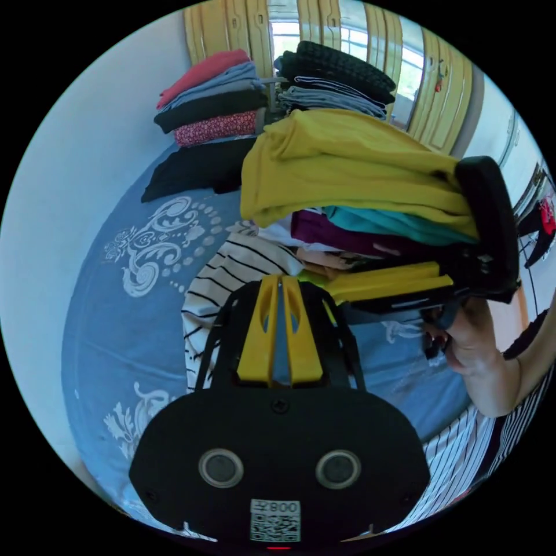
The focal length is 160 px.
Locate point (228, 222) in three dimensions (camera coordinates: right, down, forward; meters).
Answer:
(-0.124, -0.147, 0.358)

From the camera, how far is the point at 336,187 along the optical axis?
13.1 cm

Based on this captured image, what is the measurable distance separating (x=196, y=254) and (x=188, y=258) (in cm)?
2.0

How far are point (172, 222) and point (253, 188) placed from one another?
348 mm

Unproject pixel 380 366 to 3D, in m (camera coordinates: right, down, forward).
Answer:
(0.171, 0.141, 0.228)

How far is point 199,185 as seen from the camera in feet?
1.378

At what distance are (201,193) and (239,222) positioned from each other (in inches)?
8.17

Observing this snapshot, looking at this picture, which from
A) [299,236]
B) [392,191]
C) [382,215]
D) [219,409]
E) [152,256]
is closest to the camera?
[219,409]

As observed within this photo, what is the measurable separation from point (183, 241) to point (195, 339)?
250 mm

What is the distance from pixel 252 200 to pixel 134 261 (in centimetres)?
39.8

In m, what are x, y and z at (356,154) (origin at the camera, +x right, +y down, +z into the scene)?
(0.071, -0.122, 0.113)

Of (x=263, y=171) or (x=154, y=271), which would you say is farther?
(x=154, y=271)

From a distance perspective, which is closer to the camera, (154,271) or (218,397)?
(218,397)

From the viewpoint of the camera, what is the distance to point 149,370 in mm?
230

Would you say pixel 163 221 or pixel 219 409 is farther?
pixel 163 221

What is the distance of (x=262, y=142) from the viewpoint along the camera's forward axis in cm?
18.0

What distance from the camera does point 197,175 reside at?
1.405 ft

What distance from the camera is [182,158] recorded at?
0.485m

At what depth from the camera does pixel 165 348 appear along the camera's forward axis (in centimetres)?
25.0

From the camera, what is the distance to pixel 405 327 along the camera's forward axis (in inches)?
9.88

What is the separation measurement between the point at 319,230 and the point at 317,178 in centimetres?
9.0

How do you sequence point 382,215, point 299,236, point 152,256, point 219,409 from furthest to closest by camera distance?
point 152,256
point 299,236
point 382,215
point 219,409

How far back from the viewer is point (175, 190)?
42.3 centimetres
